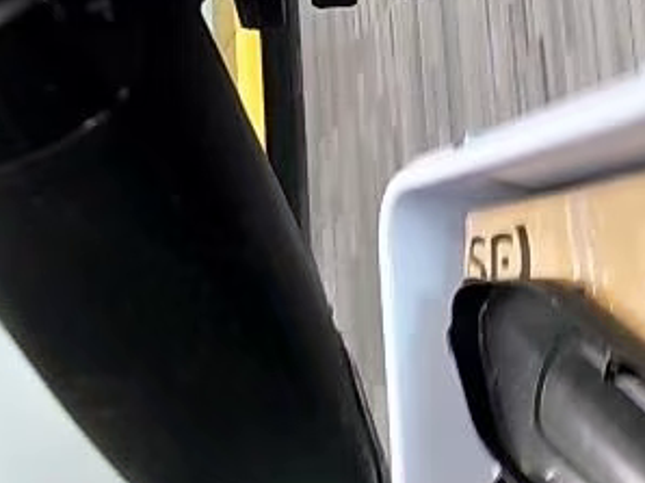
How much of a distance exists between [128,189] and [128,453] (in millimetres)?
37

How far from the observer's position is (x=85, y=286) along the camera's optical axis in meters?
0.07

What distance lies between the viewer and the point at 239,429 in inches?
3.19

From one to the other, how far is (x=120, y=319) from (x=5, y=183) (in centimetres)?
1.9

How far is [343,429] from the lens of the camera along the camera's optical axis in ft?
0.30

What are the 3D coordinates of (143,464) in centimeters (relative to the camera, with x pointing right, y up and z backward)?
(-2.2, -2.7, -8.1)

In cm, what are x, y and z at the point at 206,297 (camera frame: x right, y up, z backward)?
(-1.2, -0.6, -6.9)

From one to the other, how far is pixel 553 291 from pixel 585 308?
2.3 cm

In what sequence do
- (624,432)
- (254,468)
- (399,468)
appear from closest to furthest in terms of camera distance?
1. (254,468)
2. (624,432)
3. (399,468)

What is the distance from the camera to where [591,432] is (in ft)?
1.18

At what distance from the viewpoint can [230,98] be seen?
0.07 m

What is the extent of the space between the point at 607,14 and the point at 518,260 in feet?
2.21

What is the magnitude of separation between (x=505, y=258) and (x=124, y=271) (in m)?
0.43

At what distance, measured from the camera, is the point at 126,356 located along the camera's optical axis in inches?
2.80

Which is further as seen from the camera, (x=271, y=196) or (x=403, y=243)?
(x=403, y=243)

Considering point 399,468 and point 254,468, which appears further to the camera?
point 399,468

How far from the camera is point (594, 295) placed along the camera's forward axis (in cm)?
39.9

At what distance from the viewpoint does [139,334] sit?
7.0cm

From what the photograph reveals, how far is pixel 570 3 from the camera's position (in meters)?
1.02

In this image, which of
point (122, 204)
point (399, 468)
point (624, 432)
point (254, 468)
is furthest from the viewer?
point (399, 468)

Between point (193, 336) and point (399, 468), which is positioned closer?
point (193, 336)

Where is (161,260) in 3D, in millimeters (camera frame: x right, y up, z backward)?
(-16, -2, -65)

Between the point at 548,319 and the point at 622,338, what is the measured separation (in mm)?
44
